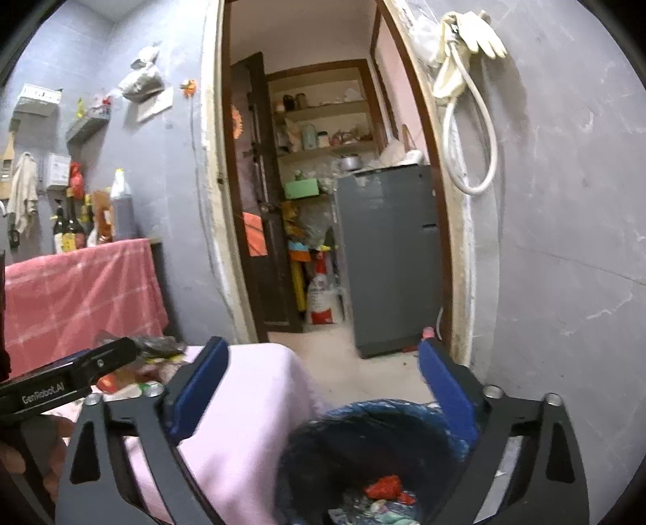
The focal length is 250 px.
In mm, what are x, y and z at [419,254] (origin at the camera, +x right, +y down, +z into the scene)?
(435, -65, 1034)

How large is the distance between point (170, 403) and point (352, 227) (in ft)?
3.279

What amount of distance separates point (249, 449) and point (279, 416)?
0.221 feet

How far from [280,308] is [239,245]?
0.867 m

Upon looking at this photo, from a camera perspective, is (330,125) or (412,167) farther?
(330,125)

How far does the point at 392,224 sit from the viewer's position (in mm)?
1016

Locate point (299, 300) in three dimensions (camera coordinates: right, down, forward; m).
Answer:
(-0.144, 0.213, 1.682)

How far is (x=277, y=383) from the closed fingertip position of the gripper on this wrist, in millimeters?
222

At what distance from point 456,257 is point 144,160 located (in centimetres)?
109.2

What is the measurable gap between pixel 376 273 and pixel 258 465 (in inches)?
37.21

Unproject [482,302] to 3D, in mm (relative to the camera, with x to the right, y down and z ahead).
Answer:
(510, 103, 656)

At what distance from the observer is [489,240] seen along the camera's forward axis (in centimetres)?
61.6

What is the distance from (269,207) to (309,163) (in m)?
0.660

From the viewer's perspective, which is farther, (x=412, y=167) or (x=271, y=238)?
(x=271, y=238)

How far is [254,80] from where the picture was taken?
130.7 cm

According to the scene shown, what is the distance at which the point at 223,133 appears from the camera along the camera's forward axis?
2.240ft

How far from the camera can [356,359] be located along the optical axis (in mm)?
1168

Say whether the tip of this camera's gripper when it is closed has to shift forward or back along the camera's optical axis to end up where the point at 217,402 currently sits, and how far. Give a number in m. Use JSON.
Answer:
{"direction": "forward", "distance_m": 0.141}

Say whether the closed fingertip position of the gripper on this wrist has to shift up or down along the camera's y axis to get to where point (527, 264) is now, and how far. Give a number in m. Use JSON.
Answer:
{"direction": "up", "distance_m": 0.050}

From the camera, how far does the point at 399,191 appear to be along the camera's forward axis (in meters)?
0.988

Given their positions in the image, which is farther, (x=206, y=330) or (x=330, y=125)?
(x=330, y=125)

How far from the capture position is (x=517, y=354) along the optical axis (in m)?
0.526

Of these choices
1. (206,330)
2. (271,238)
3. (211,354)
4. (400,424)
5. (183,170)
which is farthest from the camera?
(271,238)

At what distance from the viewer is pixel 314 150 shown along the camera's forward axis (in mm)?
1805

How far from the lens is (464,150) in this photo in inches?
22.46

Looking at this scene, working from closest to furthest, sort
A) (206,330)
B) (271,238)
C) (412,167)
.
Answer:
(206,330) → (412,167) → (271,238)

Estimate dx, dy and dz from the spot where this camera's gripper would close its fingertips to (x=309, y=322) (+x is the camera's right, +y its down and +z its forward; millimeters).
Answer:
(-79, 326, 1545)
